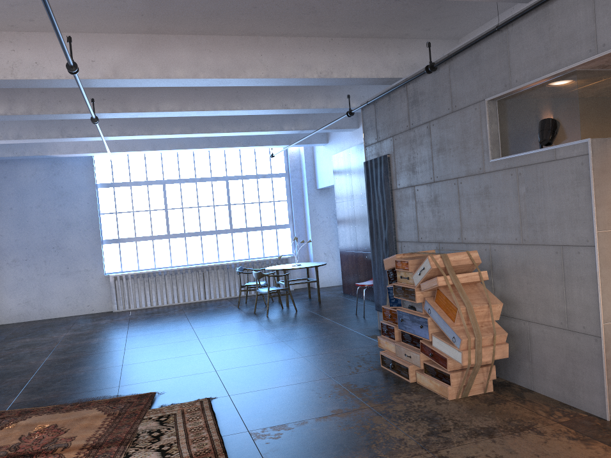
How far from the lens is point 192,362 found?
7390mm

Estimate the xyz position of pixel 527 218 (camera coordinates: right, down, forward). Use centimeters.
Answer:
(196, -10, 493)

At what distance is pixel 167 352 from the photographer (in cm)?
813

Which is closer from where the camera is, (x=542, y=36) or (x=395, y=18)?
(x=542, y=36)

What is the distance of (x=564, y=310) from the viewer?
4576 mm

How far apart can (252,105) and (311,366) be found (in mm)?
4153

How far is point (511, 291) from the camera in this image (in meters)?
5.23

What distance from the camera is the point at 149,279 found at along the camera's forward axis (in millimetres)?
13406

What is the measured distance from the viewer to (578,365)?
446cm

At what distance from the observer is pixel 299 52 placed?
6993 mm

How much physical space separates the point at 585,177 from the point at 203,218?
1087cm

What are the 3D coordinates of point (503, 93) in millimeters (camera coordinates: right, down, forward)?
(1798, -1232, 5117)

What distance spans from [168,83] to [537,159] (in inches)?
168

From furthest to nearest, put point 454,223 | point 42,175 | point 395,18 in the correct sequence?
point 42,175 > point 395,18 > point 454,223

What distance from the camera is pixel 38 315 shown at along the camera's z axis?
12.9 meters

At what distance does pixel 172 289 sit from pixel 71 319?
7.47 ft

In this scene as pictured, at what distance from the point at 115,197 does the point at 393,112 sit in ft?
27.5

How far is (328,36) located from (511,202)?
3.30 meters

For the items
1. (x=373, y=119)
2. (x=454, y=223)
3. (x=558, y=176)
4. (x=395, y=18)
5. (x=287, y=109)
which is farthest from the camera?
(x=287, y=109)

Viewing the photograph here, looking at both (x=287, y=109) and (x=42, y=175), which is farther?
(x=42, y=175)

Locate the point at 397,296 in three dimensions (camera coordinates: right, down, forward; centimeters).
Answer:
(95, 70, 583)

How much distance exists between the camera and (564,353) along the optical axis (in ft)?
15.1

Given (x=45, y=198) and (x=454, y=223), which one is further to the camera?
(x=45, y=198)
